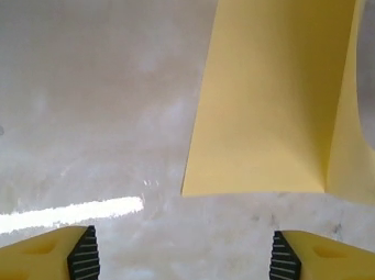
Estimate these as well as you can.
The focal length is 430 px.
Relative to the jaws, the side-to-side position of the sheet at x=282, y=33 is 5 cm right.
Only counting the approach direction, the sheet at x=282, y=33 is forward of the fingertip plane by 13 cm.
